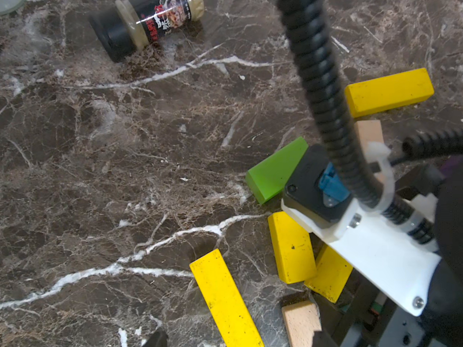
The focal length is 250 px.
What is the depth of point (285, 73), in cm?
26.7
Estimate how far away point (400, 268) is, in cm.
12.9
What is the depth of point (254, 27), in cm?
27.3
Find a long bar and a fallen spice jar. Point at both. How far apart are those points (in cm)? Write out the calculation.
Long bar: at (225, 305), depth ~ 21.5 cm
Fallen spice jar: at (150, 22), depth ~ 23.3 cm
Gap in the image plane ~ 25.6 cm
Depth gap = 23.3 - 21.5 = 1.8 cm
Straight-line distance = sqrt(gap in the image plane**2 + depth gap**2) = sqrt(25.6**2 + 1.8**2) = 25.7 cm
